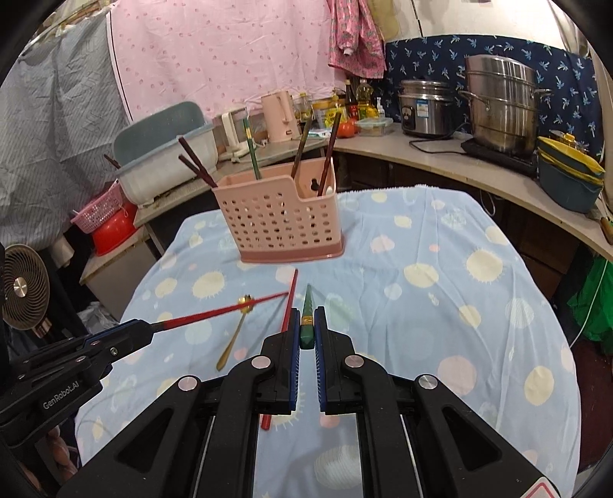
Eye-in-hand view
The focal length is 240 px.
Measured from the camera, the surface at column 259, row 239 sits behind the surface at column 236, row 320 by seventy millimetres.
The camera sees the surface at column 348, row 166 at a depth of one thousand forty-two millimetres.
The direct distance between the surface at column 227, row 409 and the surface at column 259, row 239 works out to three hundred forty-six millimetres.
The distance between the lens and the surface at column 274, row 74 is nine hundred forty-five millimetres.
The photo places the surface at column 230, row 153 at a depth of nine hundred thirty-seven millimetres.
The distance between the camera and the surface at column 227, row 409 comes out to fifty-six millimetres.
